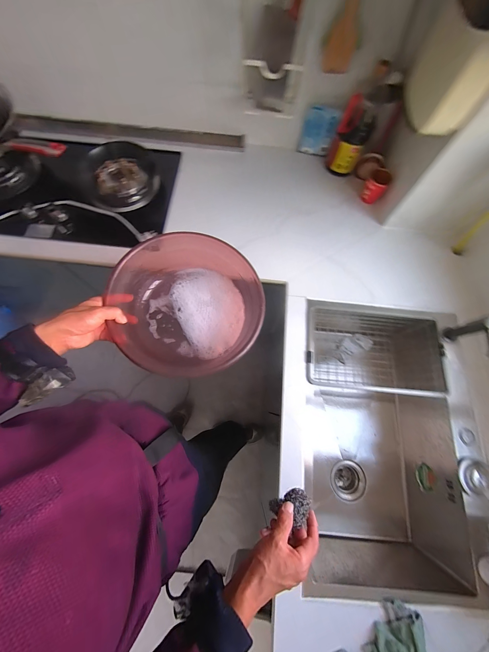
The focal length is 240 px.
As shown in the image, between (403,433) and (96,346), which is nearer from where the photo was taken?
(403,433)

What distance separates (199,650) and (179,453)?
23.3 cm

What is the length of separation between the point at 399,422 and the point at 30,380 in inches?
38.84

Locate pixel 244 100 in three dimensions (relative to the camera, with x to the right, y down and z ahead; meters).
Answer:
(0.001, -0.743, 0.794)

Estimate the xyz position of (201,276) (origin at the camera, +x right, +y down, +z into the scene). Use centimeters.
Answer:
(-11.1, -12.9, 62.0)

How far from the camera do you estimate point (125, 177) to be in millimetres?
799

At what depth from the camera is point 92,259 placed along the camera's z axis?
0.77 m

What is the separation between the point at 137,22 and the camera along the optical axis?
0.73m

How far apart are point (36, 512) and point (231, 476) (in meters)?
1.35

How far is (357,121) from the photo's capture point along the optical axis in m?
0.73

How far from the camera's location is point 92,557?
0.22 metres

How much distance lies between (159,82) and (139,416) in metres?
1.00

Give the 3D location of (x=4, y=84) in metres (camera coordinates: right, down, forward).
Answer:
(-0.761, -0.767, 0.763)

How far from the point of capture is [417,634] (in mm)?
459

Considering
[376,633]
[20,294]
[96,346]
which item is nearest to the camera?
[376,633]

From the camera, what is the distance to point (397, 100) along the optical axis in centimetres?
73.4

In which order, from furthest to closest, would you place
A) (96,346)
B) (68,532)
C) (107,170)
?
(96,346), (107,170), (68,532)

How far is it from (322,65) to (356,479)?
1241 millimetres

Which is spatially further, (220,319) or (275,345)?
(275,345)

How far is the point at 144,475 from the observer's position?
1.149 ft

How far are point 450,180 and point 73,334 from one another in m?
0.97

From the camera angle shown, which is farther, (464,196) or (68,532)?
(464,196)

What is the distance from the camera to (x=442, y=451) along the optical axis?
0.64 meters
